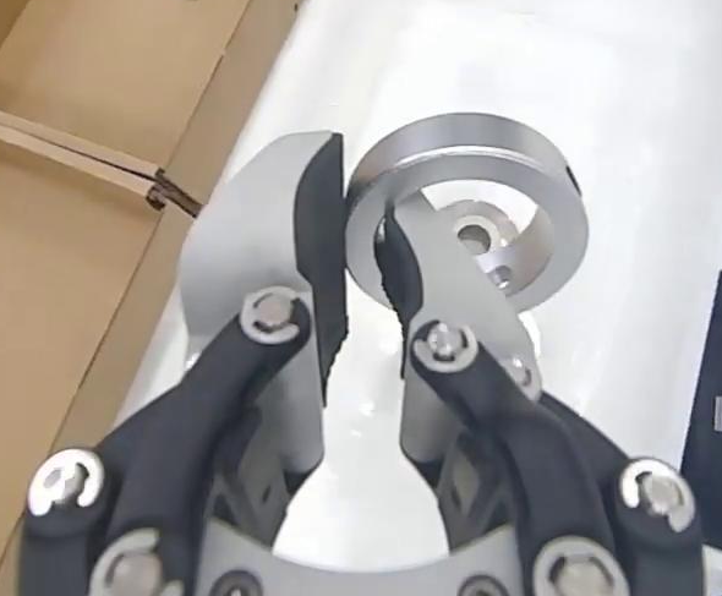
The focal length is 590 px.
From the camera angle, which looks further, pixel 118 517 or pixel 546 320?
pixel 546 320

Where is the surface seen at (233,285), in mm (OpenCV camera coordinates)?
(-21, -2, 99)

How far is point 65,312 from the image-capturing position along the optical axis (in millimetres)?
357

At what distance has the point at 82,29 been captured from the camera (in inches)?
15.35

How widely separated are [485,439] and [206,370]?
4.1 centimetres

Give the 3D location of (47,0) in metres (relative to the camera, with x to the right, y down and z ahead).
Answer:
(-0.235, -0.218, 0.396)

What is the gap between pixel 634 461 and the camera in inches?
3.24

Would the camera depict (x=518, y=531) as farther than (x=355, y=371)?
No

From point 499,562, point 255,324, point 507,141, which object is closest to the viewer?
point 499,562

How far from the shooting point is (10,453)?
348 millimetres

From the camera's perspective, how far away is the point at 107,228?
361mm

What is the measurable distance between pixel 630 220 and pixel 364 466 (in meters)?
0.20

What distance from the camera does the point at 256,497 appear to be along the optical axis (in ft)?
0.31

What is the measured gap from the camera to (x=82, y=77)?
0.38m

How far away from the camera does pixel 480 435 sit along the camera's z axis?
0.08 metres

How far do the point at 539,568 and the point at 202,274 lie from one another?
6.5 centimetres

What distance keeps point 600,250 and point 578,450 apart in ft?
0.90

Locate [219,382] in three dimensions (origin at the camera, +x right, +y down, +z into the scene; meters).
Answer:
(-0.020, 0.012, 0.087)

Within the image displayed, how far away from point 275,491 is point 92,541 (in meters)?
0.03

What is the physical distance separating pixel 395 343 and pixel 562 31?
0.740ft

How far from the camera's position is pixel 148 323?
0.34 metres

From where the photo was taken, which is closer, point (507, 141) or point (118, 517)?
point (118, 517)

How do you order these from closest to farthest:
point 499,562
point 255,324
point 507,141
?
point 499,562 → point 255,324 → point 507,141
